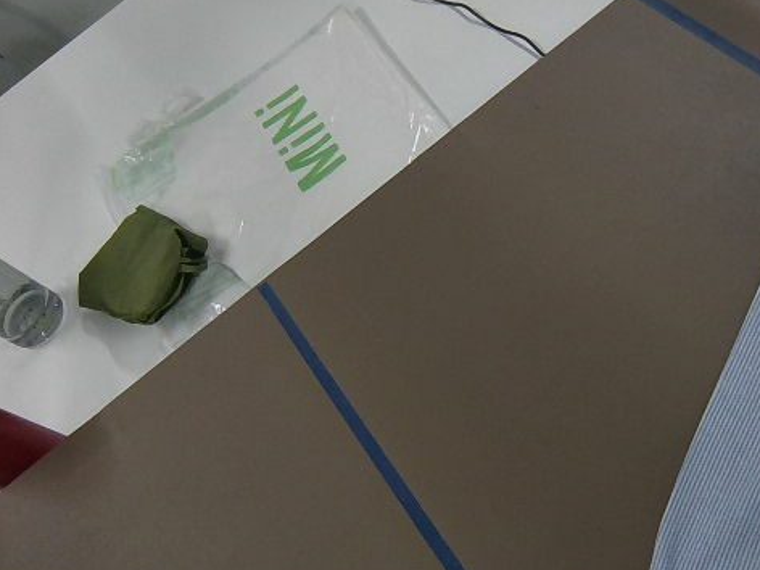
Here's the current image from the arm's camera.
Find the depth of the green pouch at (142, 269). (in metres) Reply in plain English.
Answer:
Looking through the camera, the green pouch at (142, 269) is about 0.760 m away.
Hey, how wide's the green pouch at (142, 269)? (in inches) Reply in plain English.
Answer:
To grasp the green pouch at (142, 269), the gripper must open about 4.5 in.
